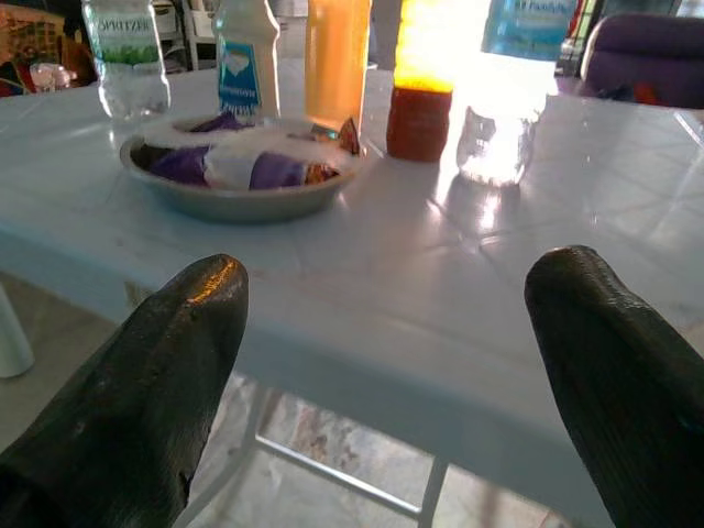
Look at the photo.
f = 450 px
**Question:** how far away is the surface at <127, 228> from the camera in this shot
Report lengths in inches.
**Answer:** 10.1 inches

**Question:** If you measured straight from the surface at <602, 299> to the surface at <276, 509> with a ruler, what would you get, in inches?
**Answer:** 38.2 inches

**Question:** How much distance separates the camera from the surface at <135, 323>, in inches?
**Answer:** 2.7 inches

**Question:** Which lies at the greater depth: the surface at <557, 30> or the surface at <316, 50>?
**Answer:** the surface at <316, 50>

